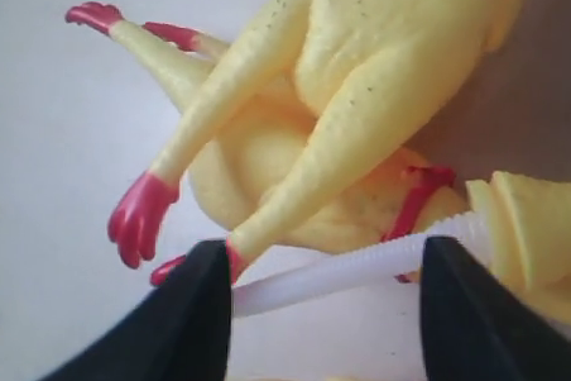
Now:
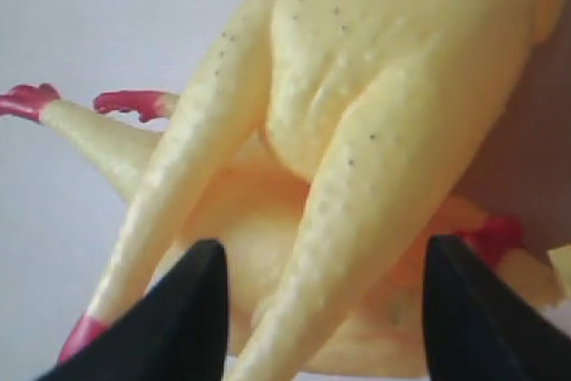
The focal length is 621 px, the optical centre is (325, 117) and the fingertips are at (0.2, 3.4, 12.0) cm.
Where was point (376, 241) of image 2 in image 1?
[359, 155]
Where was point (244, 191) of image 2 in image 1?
[266, 113]
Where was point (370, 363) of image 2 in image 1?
[337, 241]
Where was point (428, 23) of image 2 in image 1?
[418, 23]
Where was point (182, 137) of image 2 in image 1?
[235, 65]
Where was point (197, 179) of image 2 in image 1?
[240, 96]
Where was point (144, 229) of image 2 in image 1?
[198, 123]
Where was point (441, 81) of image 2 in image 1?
[419, 63]
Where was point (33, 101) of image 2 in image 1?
[104, 17]
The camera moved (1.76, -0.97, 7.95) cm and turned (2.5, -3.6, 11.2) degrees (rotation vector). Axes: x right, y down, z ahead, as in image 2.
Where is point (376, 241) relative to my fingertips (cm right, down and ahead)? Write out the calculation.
Same point in image 1: (359, 155)
Lens distortion: small
Corrected for the turn = (359, 155) rotated by (-2.5, 3.6, -11.2) degrees = (408, 171)
Shift in y = 171 - 241 = -70 px
Pixels from centre = 171 - 117 = 54 px
Depth = (focal length * move down - pixels from centre * move ahead) / shift = (621 * (-0.97) - 54 * 7.95) / (-70) = (-602.37 - 429.3) / (-70) = -1031.67 / (-70) = 14.7 cm
Right of the camera = (x - centre x) * depth / focal length = (376 - 325) * 14.7 / 621 = 1.2 cm
Down from the camera = (y - centre y) * depth / focal length = (241 - 117) * 14.7 / 621 = 2.9 cm
Offset = (right, down, depth) - fingertips = (1.2, 2.9, 14.7) - (0.2, 3.4, 12.0) = (1.0, -0.5, 2.7) cm
Between the fingers? no
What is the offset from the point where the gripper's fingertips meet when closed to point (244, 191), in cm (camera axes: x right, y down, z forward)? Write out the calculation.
Same point in image 1: (266, 113)
Lens distortion: small
Corrected for the turn = (266, 113) rotated by (-2.5, 3.6, -11.2) degrees = (308, 148)
Shift in x = 308 - 244 = 64 px
Pixels from centre = 308 - 325 = -17 px
Depth = (focal length * move right - pixels from centre * move ahead) / shift = (621 * 1.76 - (-17) * 7.95) / 64 = (1092.96 - (-135.15)) / 64 = 1228.11 / 64 = 19.2 cm
Right of the camera = (x - centre x) * depth / focal length = (244 - 325) * 19.2 / 621 = -2.5 cm
Down from the camera = (y - centre y) * depth / focal length = (191 - 117) * 19.2 / 621 = 2.3 cm
Offset = (right, down, depth) - fingertips = (-2.5, 2.3, 19.2) - (0.2, 3.4, 12.0) = (-2.7, -1.1, 7.2) cm
Between the fingers? no
